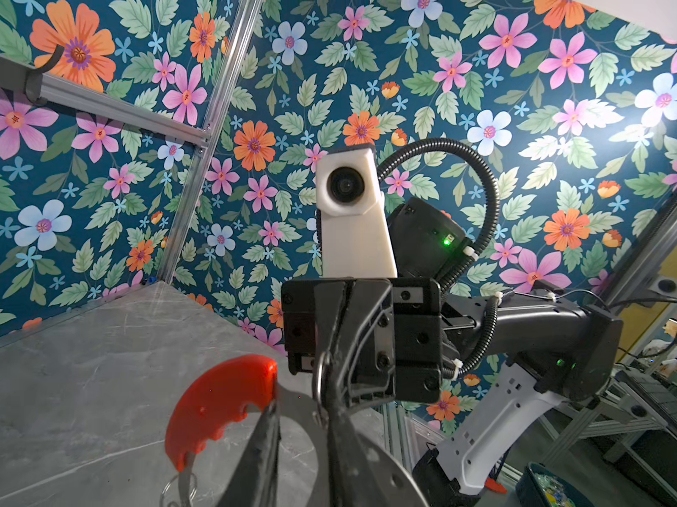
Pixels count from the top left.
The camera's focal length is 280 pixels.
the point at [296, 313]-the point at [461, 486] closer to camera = The point at [296, 313]
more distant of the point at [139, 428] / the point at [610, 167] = The point at [610, 167]
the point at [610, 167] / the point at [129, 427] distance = 1.02 m
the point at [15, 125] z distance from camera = 0.34 m
